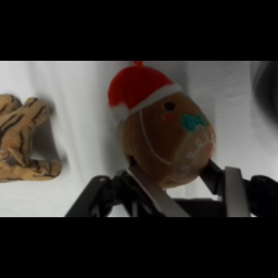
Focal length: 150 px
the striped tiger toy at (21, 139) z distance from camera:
13.7 cm.
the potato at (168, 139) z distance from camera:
11.3 cm.
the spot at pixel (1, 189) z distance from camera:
20.7 cm.
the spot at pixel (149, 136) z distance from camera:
11.7 cm.
